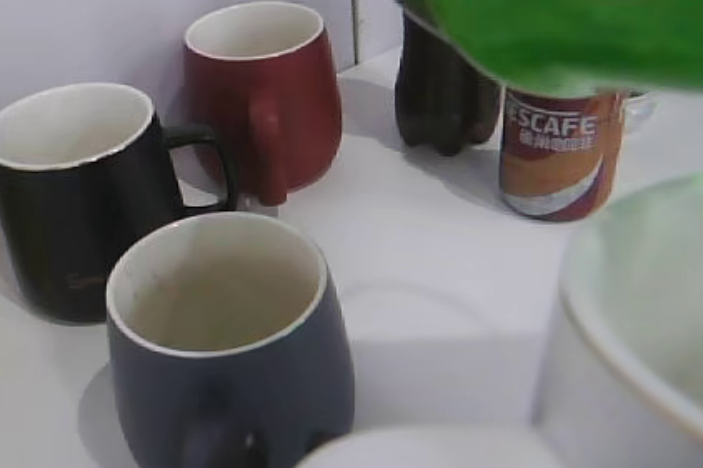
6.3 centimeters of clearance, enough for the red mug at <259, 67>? No.
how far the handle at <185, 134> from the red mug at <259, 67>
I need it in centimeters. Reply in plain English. About 6.1 centimeters apart.
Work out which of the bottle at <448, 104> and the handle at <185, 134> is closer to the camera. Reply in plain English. The nearer one is the handle.
